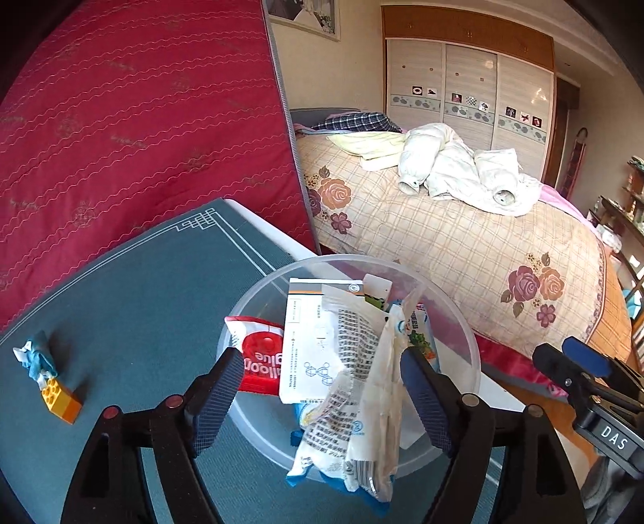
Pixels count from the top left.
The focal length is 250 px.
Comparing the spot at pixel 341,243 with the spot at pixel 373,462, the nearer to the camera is the spot at pixel 373,462.
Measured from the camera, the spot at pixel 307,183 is 0.864 m away.
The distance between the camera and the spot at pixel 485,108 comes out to 1.999 m.
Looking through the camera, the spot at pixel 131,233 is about 0.440 m away.
